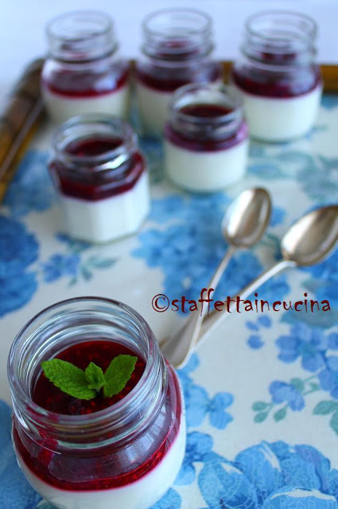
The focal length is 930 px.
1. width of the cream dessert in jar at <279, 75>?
5.4 cm
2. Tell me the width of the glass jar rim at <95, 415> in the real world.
5.0 cm
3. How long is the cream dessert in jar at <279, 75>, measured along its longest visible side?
7.9 cm
